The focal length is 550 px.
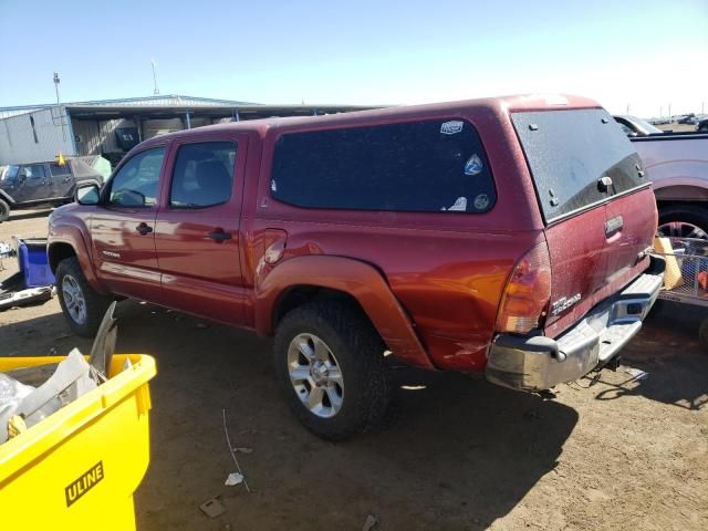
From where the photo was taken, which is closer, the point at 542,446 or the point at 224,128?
the point at 542,446

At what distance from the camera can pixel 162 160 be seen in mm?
4305

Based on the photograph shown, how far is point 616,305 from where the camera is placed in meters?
3.18

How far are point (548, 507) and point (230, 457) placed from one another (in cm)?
178

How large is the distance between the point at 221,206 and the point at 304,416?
150 cm

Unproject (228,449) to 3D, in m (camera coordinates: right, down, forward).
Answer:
(-0.77, 1.12, 3.33)

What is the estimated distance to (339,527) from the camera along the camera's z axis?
104 inches

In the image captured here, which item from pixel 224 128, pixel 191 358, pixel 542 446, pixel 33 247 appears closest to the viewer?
pixel 542 446

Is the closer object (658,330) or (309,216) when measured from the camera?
(309,216)

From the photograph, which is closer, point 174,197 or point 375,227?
point 375,227

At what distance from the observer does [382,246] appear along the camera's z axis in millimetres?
2809

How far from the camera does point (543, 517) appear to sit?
2.62 m

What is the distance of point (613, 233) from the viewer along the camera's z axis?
3.08 metres

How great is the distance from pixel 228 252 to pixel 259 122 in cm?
94

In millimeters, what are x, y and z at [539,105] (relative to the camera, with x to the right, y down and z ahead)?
(976, -842, 2875)

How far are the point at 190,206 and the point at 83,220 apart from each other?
66.8 inches

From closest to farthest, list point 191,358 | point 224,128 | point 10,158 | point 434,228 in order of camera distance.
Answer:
point 434,228 < point 224,128 < point 191,358 < point 10,158

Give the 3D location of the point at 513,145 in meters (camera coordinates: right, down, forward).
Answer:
(0.74, -0.55, 2.52)

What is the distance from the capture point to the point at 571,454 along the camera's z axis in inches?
122

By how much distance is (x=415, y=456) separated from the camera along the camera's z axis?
316cm

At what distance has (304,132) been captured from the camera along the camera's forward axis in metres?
3.38

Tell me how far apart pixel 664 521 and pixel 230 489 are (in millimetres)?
2156

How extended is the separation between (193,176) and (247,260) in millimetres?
936
